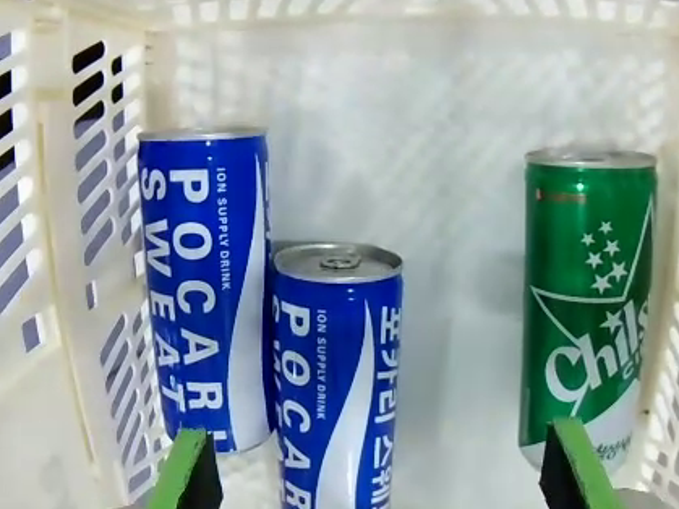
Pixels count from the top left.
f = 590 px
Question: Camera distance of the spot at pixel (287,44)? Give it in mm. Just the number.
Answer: 236

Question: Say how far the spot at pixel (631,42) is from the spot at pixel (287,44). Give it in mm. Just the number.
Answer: 146

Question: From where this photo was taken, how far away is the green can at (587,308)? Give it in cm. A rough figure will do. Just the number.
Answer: 19

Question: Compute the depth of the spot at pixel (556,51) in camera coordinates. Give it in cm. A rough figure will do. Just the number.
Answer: 22

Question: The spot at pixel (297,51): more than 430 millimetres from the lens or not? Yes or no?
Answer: no

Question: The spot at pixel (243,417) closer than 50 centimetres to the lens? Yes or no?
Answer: yes

